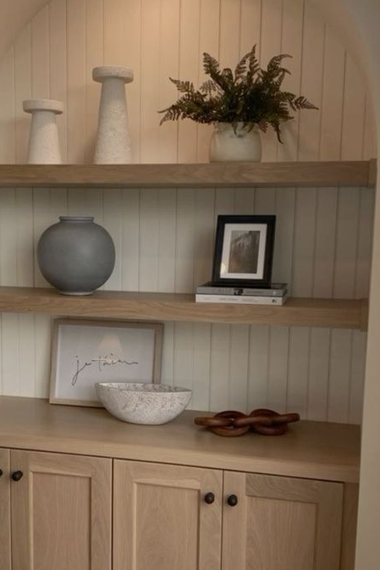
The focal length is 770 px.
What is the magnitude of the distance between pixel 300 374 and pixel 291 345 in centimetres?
10

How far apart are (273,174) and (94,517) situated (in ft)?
3.72

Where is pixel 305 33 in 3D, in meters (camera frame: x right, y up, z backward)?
(0.35, 0.77, -2.43)

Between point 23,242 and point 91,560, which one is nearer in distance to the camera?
point 91,560

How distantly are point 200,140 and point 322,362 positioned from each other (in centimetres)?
82

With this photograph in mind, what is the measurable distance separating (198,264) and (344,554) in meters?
1.02

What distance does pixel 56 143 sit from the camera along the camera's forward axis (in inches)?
99.5

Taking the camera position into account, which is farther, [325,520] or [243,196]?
[243,196]

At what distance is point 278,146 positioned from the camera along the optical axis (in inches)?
97.7

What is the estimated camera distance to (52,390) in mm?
2679

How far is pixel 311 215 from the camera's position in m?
2.48

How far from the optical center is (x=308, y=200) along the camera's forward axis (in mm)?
2481

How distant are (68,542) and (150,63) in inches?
61.3

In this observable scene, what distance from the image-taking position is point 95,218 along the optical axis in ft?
8.73

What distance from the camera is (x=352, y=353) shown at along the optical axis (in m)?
2.48

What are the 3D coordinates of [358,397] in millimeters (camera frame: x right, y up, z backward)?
(541, -363, -2485)

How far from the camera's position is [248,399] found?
8.42ft

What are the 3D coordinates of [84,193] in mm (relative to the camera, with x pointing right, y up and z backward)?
(-367, 316, -2660)

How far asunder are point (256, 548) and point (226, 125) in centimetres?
123

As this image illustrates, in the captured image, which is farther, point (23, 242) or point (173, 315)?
point (23, 242)

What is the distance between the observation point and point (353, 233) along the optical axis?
2.45 m
